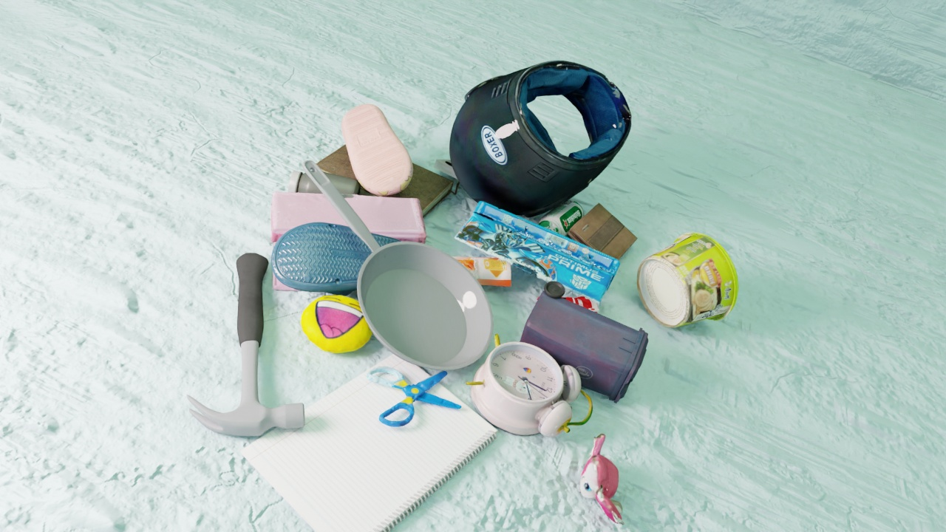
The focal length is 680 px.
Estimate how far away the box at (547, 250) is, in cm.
106.2
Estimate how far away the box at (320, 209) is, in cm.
101.8
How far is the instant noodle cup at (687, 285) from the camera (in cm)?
106.8
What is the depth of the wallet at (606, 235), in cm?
119.7
